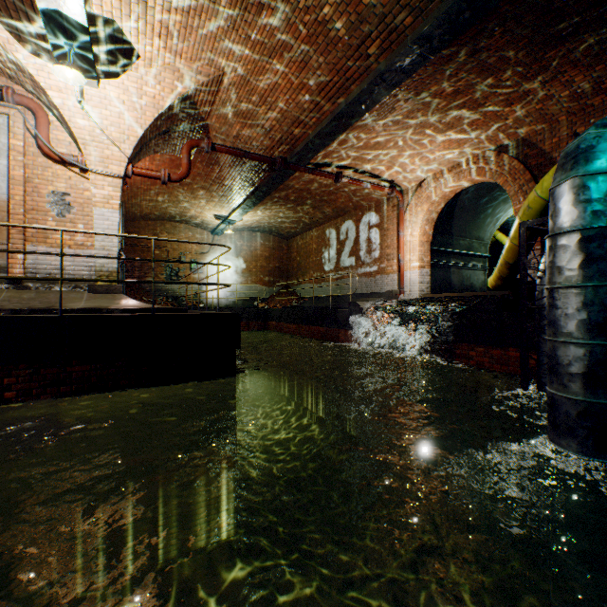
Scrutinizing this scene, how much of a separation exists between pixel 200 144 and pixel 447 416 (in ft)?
29.4

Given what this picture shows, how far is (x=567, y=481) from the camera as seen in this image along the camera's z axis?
109 inches

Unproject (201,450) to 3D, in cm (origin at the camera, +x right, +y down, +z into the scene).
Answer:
(-186, 268, 555)

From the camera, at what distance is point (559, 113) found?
22.8 feet

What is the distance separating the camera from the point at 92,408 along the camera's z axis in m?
4.77

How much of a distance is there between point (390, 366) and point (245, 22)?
8466 mm

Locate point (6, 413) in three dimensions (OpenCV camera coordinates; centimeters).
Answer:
(-419, 156, 428)

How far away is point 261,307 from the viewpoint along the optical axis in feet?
56.3

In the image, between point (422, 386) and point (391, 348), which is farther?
point (391, 348)

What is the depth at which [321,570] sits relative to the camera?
5.85m

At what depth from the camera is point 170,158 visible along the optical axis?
31.1 feet

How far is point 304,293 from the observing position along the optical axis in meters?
17.9

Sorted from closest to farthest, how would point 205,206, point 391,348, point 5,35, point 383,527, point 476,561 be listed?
point 5,35
point 476,561
point 383,527
point 391,348
point 205,206

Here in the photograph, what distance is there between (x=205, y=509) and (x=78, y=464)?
2.30 metres

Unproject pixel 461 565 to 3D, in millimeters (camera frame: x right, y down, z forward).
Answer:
(2990, 4965, 5746)

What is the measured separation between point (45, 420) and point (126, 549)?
2.52m

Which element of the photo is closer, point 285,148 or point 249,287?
point 285,148

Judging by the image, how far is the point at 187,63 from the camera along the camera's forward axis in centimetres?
574

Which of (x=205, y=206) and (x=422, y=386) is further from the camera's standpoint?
(x=205, y=206)

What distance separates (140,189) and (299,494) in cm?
1184

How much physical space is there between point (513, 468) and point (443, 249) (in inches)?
333

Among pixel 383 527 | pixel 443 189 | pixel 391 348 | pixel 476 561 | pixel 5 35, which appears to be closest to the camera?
pixel 5 35

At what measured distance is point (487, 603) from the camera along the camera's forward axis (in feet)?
16.8
